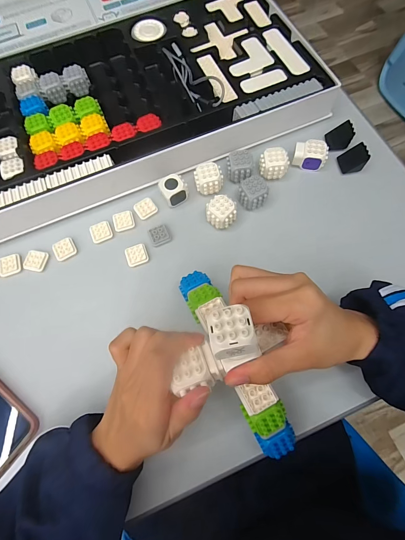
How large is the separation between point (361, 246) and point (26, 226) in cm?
45.4

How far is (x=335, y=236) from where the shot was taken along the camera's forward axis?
0.372 metres

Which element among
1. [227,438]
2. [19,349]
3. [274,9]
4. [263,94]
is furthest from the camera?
[274,9]

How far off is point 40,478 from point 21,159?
37.6cm

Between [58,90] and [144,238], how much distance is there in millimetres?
283

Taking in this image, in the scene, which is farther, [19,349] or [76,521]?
[19,349]

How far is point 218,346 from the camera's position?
17.8 centimetres

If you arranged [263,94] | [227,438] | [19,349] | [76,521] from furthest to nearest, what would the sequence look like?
1. [263,94]
2. [19,349]
3. [227,438]
4. [76,521]

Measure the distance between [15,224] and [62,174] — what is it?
0.095m

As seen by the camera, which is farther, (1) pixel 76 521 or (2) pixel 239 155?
(2) pixel 239 155

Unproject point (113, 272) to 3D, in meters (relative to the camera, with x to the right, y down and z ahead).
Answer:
(-0.118, 0.003, 0.377)

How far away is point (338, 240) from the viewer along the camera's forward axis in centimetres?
36.9

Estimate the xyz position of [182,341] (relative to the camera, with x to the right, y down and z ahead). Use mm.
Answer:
(-15, 54, 210)

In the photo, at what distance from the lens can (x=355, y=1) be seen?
1372 millimetres

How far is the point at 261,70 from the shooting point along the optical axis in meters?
0.412

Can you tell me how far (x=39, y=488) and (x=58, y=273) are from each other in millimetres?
234

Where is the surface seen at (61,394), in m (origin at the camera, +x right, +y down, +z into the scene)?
(-0.166, 0.148, 0.335)

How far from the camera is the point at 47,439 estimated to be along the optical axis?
0.909 feet

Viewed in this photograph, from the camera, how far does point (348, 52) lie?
128.2 cm

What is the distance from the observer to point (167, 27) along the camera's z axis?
454 mm

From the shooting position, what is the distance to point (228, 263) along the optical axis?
373mm

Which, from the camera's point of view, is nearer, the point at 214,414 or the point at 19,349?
the point at 214,414

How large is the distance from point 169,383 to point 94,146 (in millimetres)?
337
